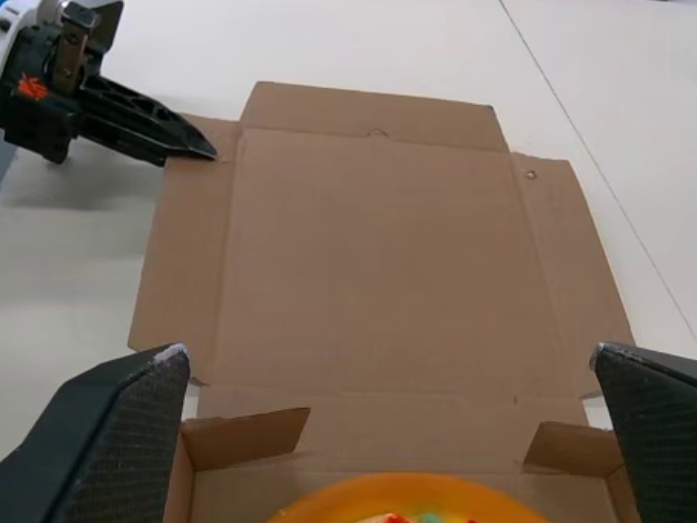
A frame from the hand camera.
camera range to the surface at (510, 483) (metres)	0.256
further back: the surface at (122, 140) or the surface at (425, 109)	surface at (425, 109)
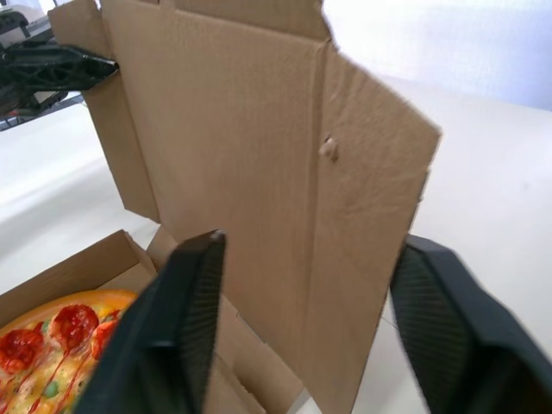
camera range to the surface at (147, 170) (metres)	0.256
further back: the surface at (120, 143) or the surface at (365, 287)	surface at (120, 143)
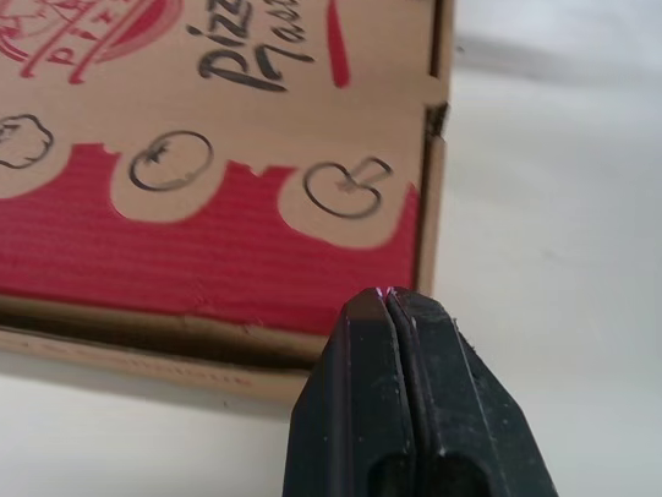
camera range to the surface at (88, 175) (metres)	0.131
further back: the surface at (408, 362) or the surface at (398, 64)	surface at (398, 64)
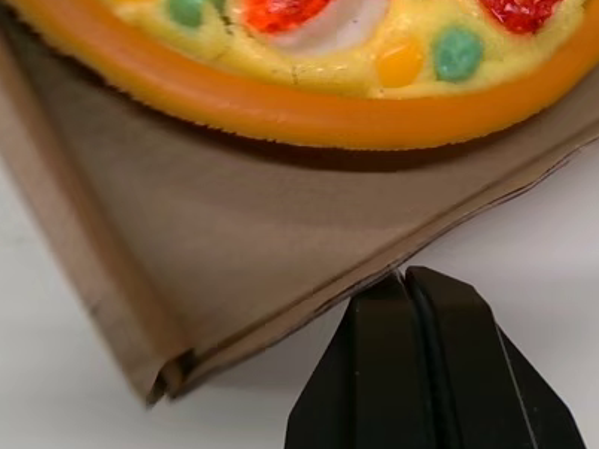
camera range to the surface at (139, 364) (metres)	0.087
